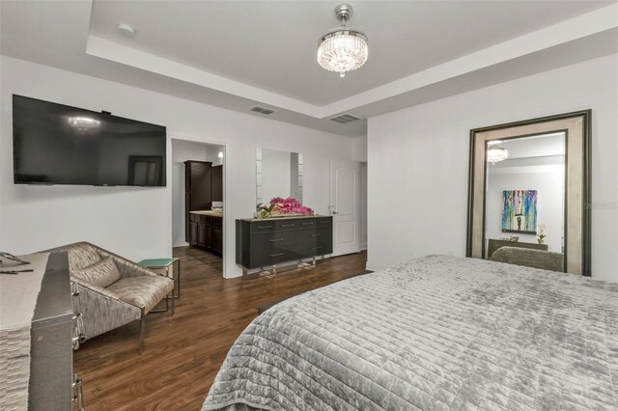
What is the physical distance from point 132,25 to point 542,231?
4.50m

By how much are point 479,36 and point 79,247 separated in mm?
4276

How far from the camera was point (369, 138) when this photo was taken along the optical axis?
15.1 ft

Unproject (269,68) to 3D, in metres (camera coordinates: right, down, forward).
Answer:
(-0.46, -1.63, 3.21)

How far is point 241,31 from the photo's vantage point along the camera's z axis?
98.3 inches

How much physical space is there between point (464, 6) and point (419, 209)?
2.45 meters

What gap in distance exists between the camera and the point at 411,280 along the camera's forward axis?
177 centimetres

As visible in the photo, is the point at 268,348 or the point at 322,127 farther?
the point at 322,127

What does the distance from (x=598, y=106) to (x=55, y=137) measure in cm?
514

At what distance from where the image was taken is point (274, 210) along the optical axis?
4617mm

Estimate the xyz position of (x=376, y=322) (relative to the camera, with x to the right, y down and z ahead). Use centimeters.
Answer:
(29, 50, 115)

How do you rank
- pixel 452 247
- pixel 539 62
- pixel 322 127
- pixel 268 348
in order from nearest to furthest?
pixel 268 348, pixel 539 62, pixel 452 247, pixel 322 127

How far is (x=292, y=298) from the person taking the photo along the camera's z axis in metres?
1.43

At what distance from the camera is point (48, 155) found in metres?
2.45

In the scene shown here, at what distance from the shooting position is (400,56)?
2945mm

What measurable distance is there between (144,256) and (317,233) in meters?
2.76

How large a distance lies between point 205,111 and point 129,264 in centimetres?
235

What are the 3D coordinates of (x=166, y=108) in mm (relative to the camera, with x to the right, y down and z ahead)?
(-1897, -1293, 3615)

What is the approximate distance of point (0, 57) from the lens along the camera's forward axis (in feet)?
8.46

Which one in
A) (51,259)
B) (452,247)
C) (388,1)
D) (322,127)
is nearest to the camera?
(51,259)

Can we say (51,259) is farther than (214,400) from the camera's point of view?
Yes

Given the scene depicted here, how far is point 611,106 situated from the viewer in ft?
8.45

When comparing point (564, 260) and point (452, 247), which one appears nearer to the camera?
point (564, 260)
